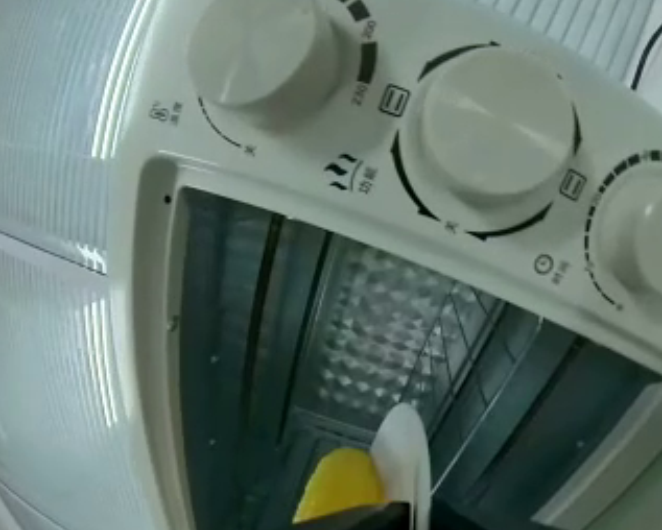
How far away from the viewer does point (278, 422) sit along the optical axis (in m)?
0.36

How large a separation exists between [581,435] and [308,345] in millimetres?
304

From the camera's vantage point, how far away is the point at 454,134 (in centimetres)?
7.1

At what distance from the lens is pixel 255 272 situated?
0.17 m

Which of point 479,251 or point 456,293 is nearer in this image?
point 479,251

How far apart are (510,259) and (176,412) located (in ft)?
0.55

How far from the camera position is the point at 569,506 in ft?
0.34

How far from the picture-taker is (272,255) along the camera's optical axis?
173 millimetres

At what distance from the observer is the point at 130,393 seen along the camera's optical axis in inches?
5.26

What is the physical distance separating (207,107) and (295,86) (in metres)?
0.03

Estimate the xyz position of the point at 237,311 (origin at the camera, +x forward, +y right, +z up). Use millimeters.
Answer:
(179, -53, -25)

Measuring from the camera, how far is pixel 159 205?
0.373ft

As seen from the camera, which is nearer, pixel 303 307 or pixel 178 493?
pixel 178 493

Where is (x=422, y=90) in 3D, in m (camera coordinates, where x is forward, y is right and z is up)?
(0.079, 0.022, 0.047)

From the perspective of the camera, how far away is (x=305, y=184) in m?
0.09

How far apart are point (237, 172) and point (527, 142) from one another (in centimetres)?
8.0

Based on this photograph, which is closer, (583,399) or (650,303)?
(650,303)

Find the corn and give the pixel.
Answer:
(335, 489)
